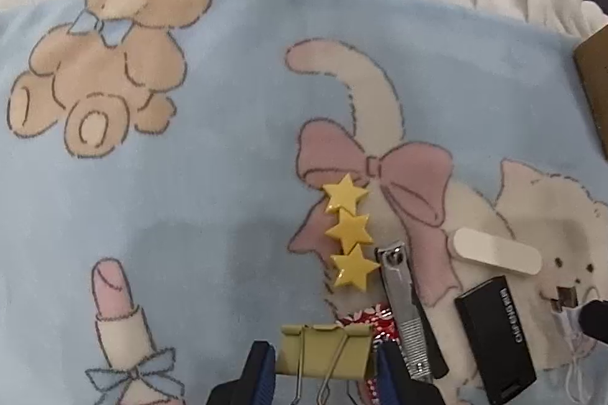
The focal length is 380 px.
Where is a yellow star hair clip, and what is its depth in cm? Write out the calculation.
Pixel: (347, 230)
Edges: (346, 175), (355, 288)
Apparent size = √((355 − 346)² + (288 − 175)²) = 113 px
Actual size ≈ 5.2 cm
Distance = focal length × actual size ÷ apparent size = 380 × 5.2 ÷ 113 = 17.5 cm
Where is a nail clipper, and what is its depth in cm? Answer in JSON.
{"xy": [406, 315], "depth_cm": 16.6}
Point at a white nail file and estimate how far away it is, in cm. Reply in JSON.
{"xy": [497, 251], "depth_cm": 17.9}
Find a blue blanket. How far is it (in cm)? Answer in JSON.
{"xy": [193, 227], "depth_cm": 15.5}
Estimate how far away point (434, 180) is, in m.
0.183
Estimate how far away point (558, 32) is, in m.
0.226
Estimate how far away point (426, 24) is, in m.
0.198
